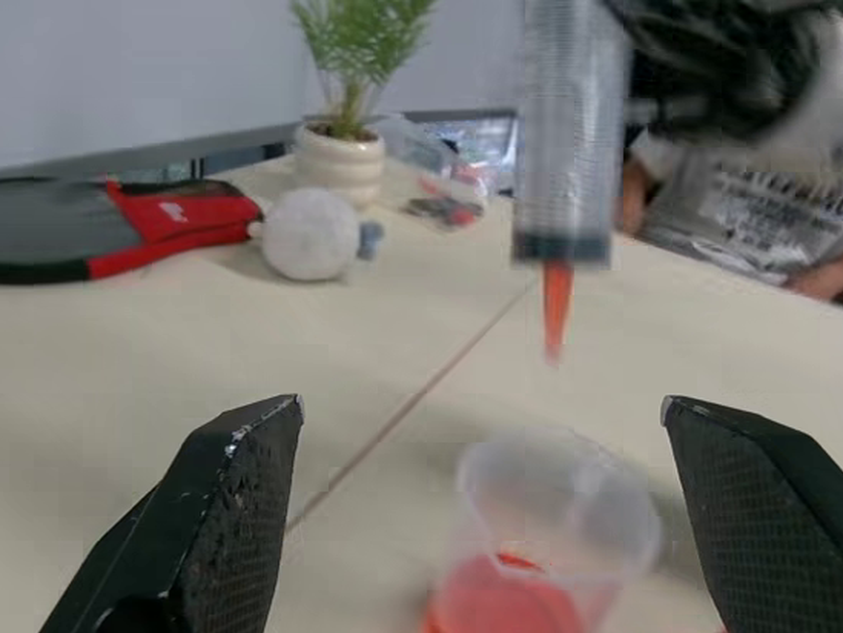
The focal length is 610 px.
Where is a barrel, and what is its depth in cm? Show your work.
Pixel: (564, 125)
Edge pixels: (521, 129), (622, 134)
Apparent size = √((622 − 521)² + (134 − 129)²) = 101 px
Physical size ≈ 3.4 cm
Depth = focal length × physical size / apparent size = 610 × 3.4 / 101 = 20.5 cm
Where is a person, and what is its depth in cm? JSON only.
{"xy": [765, 185], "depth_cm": 105.8}
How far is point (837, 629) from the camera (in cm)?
6.0
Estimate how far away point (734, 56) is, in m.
0.21
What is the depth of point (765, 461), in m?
0.07
